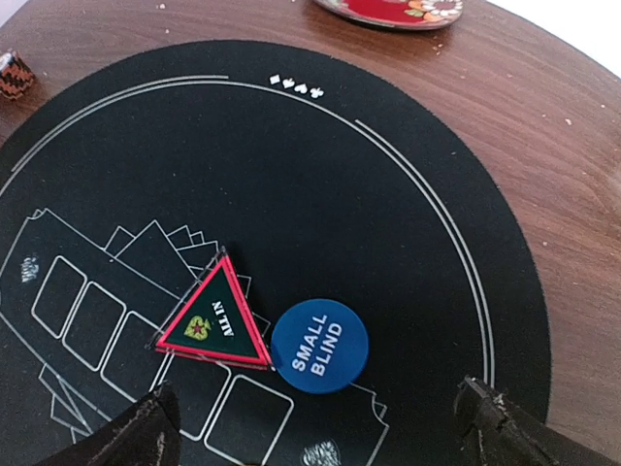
- Do you know how wide the blue disc at (x=320, y=339) is?
Options: 2 inches | 3 inches
- 2 inches
